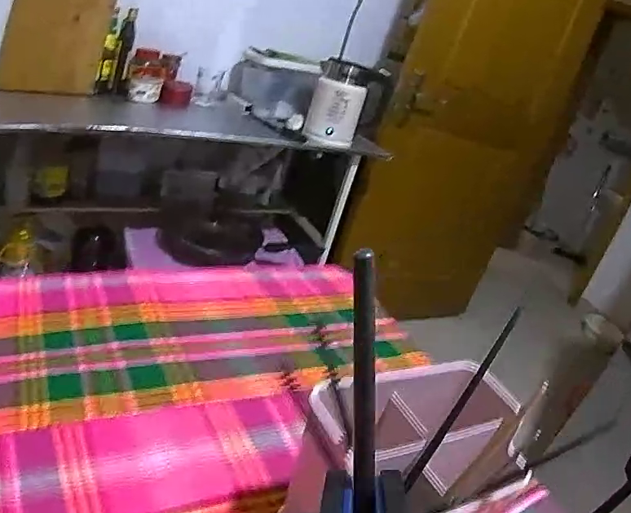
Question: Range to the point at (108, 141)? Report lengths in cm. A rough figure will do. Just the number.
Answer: 141

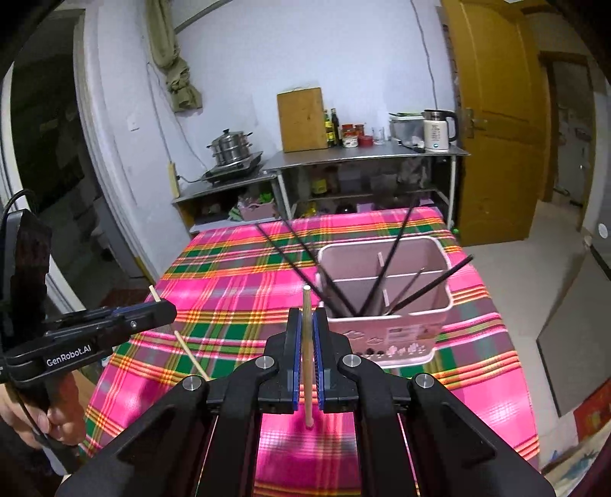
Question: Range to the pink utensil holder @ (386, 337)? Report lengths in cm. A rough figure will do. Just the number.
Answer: 24

